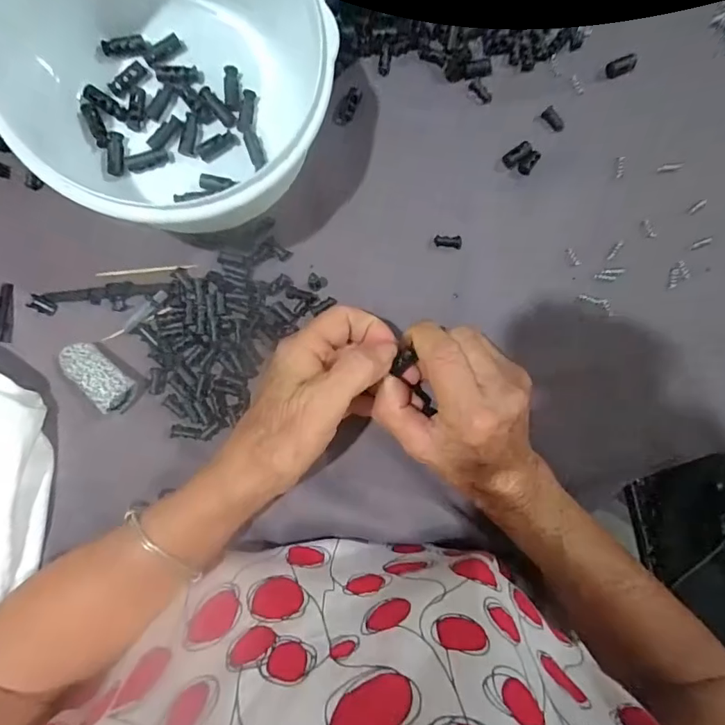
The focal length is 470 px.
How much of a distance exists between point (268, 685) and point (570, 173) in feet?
1.11

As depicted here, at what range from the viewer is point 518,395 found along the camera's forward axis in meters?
0.25

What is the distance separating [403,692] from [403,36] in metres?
0.36

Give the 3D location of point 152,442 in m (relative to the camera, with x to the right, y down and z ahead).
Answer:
(-0.131, 0.050, 0.290)

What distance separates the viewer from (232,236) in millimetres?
294

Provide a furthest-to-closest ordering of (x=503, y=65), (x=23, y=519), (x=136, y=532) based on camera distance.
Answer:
(x=503, y=65)
(x=23, y=519)
(x=136, y=532)

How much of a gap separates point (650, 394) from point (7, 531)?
0.42 metres

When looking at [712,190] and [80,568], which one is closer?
[80,568]

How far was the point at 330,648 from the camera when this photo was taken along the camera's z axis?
212mm

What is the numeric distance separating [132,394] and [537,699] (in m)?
0.27

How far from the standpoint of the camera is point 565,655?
0.812 feet

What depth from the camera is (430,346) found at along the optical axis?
0.26m

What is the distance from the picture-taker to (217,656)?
0.672ft

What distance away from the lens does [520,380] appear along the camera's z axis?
25.8 centimetres

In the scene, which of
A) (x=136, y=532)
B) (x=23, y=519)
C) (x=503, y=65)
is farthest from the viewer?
(x=503, y=65)

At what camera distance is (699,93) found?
1.060ft

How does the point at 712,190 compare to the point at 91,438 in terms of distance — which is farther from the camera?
the point at 712,190

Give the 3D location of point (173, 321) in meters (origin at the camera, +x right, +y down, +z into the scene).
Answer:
(-0.118, -0.026, 0.290)

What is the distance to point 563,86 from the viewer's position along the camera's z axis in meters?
0.31

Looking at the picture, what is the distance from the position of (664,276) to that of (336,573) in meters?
0.29

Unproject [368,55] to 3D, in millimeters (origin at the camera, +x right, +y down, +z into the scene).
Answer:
(4, -196, 298)

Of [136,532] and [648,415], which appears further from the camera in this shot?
[648,415]

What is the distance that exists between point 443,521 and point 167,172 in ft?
0.92
